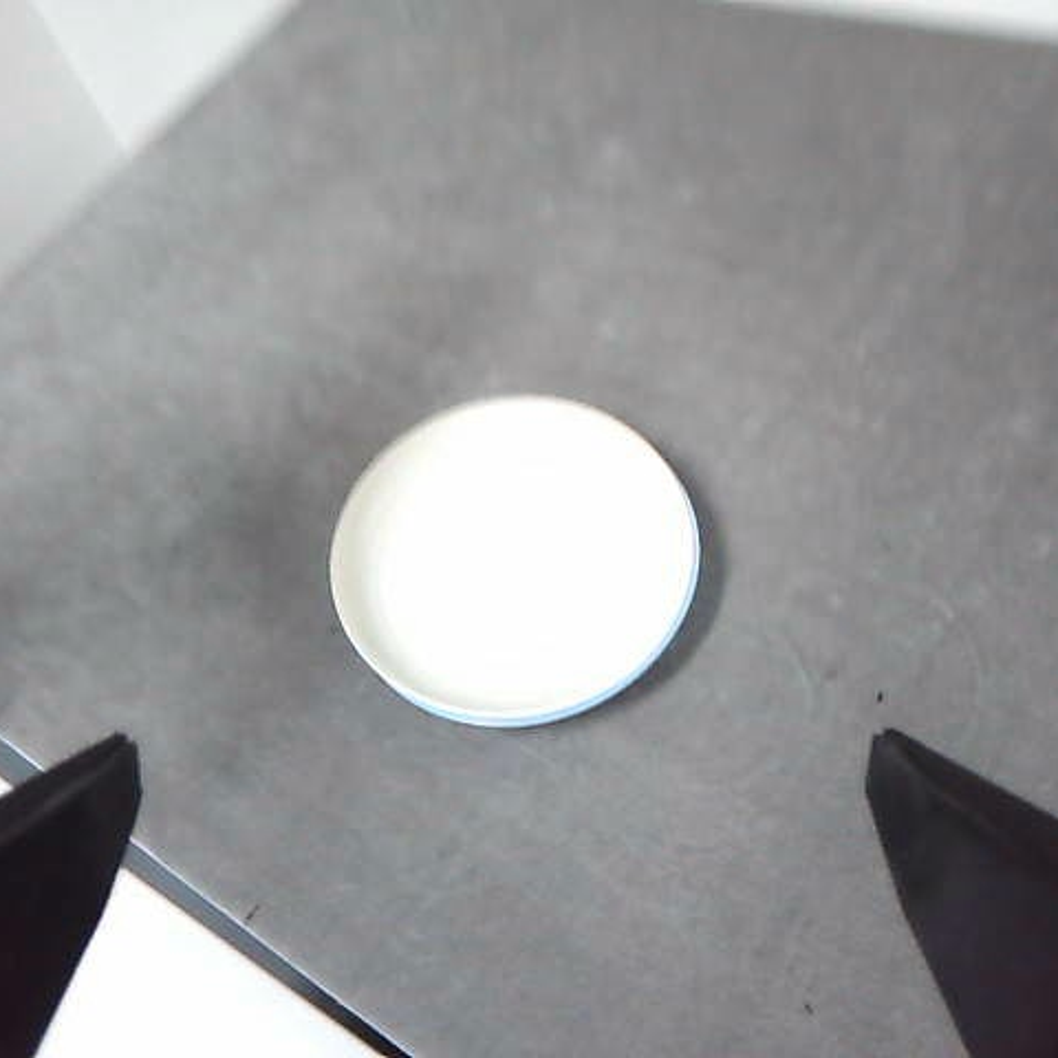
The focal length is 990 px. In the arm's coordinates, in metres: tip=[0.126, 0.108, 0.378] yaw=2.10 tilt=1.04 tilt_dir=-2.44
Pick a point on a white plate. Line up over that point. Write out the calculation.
White plate: at (516, 556)
Where the gripper would land: below the picture
Gap right in the picture: about -0.087 m
Gap up in the picture: about 0.275 m
Picture right, in the arm's axes = (cos(yaw), sin(yaw)) = (cos(2.10), sin(2.10)) = (-0.505, 0.863)
Picture up, in the arm's axes = (-sin(yaw), cos(yaw)) = (-0.863, -0.505)
Move = gap right * picture right + gap up * picture up = -0.087 * (-0.505, 0.863) + 0.275 * (-0.863, -0.505) = (-0.193, -0.214) m
Target = tip + move = (0.126, 0.108) + (-0.193, -0.214) = (-0.067, -0.106) m
Distance to move = sqrt((-0.193)^2 + (-0.214)^2) = 0.288 m
Lined up before moving (within 0.02 m)? 0.288 >= 0.02, so no
